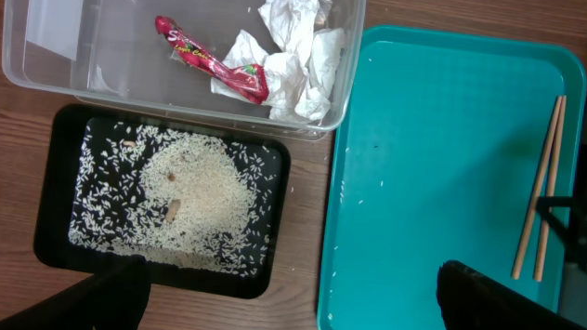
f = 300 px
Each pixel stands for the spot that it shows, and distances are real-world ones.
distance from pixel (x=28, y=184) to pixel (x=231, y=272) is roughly 10.9 inches
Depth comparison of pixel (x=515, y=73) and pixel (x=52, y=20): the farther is pixel (x=515, y=73).
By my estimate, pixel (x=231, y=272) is 15.0 inches from the camera.
